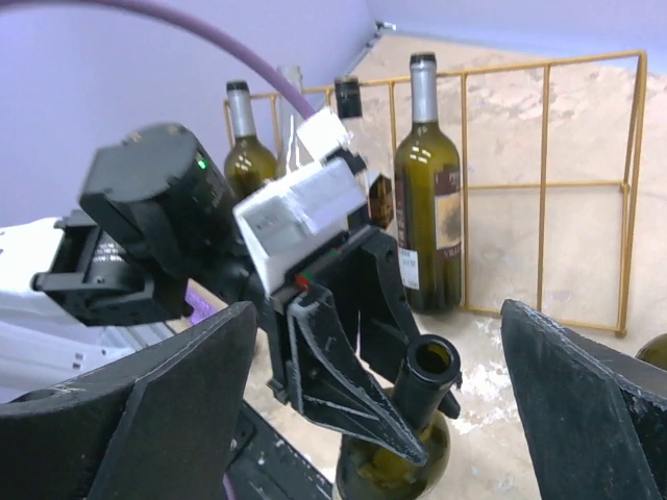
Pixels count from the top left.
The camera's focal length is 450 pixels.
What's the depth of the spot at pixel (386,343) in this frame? 0.277 m
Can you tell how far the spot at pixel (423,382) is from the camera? 0.230 m
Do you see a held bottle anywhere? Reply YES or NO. YES
